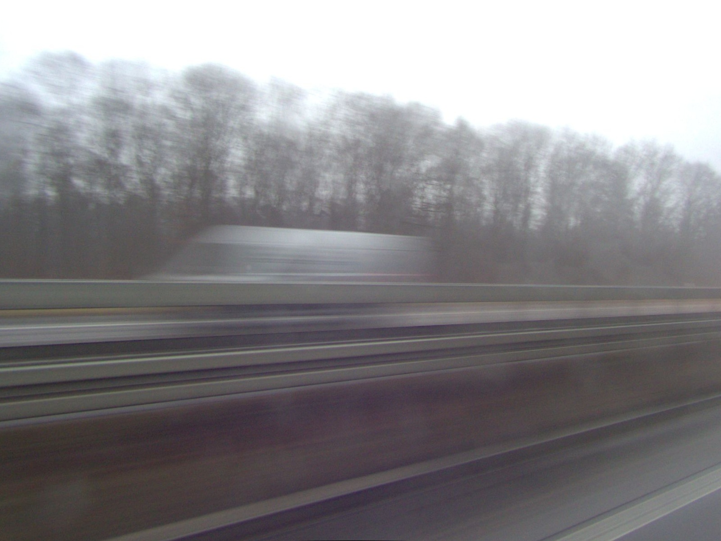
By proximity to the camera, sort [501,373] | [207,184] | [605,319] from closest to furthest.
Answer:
[501,373], [605,319], [207,184]

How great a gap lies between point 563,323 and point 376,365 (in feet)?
9.96

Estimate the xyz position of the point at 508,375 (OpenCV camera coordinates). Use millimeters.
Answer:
(1684, 1150, 5069)

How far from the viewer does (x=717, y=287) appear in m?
8.32

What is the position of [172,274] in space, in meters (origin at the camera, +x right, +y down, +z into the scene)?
(-1.42, 0.03, 3.32)

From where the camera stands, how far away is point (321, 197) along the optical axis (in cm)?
3630

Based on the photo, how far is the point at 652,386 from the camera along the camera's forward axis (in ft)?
17.1

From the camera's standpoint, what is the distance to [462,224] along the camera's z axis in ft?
135

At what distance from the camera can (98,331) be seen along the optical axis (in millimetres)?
3255

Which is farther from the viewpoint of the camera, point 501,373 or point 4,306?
point 501,373

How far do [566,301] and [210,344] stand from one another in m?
4.69

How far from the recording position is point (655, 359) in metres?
7.03

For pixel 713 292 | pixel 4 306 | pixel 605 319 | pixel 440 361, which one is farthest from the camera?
pixel 713 292

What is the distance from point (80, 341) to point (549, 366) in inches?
212

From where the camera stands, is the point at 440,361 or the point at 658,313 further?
the point at 658,313

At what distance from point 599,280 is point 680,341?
3.24m

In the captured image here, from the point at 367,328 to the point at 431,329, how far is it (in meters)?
0.92

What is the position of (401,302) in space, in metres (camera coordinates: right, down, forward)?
(0.40, 0.30, 4.37)

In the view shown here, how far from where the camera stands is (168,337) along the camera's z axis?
3790 mm

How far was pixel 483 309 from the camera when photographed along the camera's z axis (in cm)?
520

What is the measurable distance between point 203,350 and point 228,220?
117 feet

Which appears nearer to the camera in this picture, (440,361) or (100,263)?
(100,263)

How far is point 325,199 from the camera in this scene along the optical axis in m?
36.5
